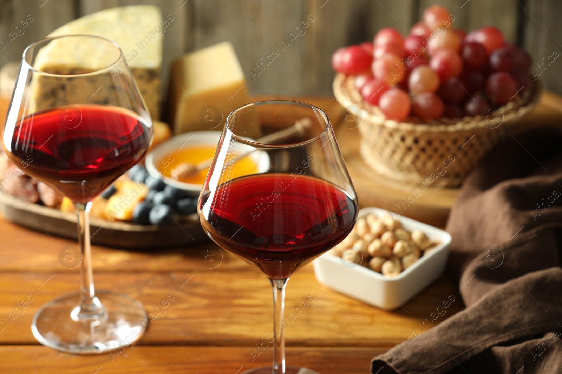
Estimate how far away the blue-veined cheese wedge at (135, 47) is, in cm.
142.2
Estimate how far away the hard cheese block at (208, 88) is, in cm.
137.6
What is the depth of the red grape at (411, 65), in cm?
123.1
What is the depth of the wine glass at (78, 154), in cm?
100.9
